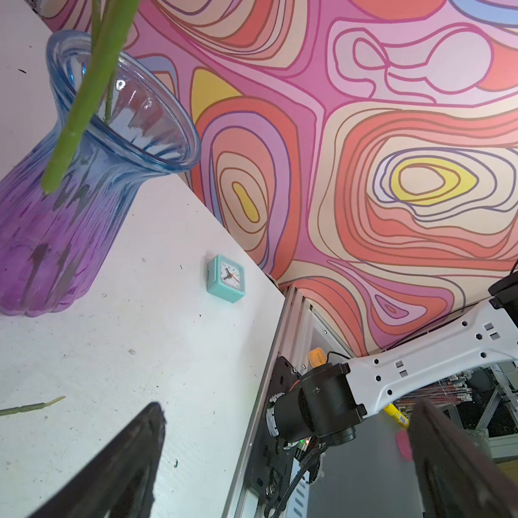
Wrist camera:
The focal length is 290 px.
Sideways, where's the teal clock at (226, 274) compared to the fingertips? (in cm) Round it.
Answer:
Left 9 centimetres.
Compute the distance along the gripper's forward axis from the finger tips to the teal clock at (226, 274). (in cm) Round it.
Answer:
36 centimetres.
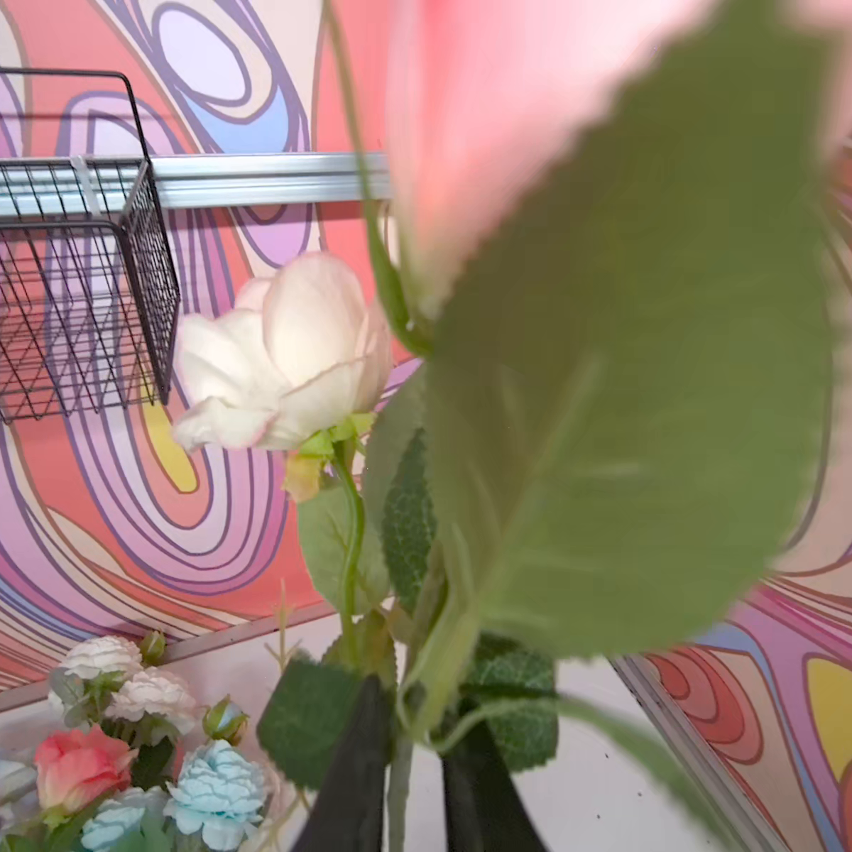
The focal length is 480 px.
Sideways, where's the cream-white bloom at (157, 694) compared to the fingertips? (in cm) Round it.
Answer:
Left 22 centimetres.
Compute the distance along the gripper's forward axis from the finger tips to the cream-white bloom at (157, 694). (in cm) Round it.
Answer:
23 centimetres.
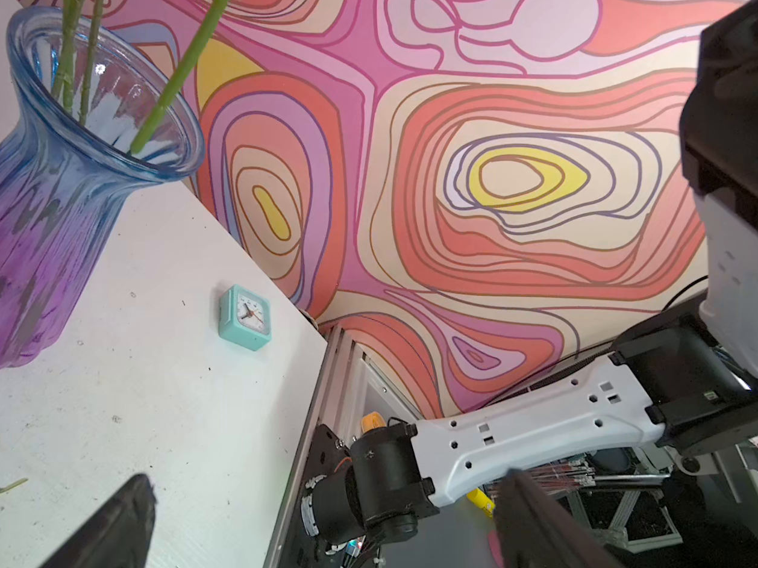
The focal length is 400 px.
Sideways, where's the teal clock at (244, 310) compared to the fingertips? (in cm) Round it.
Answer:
Left 9 centimetres.
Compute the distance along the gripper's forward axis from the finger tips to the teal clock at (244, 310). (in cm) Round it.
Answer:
36 centimetres.
